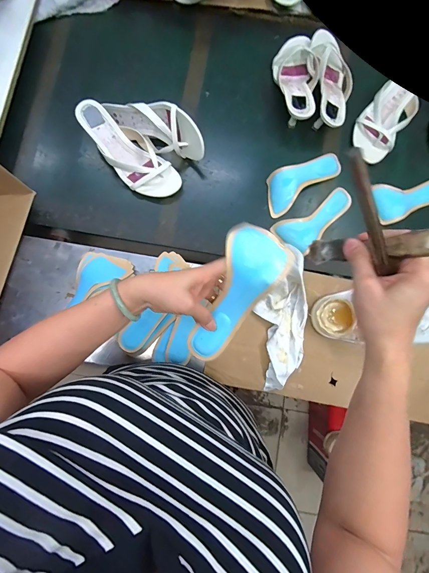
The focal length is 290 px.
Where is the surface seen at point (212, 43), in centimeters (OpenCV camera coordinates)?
(-0.4, -60.1, 72.8)

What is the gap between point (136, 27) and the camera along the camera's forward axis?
0.743m

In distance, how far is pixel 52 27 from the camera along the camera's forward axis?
74.2 centimetres

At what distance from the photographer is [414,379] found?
1.948 feet

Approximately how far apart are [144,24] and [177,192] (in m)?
0.473

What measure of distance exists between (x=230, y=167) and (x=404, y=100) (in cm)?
41.6

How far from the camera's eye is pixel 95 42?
2.406ft

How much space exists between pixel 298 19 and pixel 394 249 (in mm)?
792

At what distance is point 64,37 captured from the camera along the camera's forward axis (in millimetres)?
746

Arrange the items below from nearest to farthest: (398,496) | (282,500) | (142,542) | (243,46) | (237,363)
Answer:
(142,542)
(282,500)
(398,496)
(237,363)
(243,46)

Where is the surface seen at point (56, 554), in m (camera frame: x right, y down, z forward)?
(-0.082, 0.140, 0.153)

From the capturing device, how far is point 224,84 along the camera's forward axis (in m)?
0.717

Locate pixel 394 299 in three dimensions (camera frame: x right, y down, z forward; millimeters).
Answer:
(159, 11, 260)

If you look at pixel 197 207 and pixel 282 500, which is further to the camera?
pixel 197 207

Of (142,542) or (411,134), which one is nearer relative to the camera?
(142,542)

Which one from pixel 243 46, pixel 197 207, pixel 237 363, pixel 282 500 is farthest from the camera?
pixel 243 46

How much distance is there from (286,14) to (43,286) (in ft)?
2.821

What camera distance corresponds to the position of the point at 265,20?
74.2 cm

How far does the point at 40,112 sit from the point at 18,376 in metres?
0.653

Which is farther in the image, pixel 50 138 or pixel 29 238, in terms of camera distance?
pixel 50 138

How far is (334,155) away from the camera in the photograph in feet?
2.163

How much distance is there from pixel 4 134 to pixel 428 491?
1964 millimetres

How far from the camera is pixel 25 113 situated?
69.0 cm
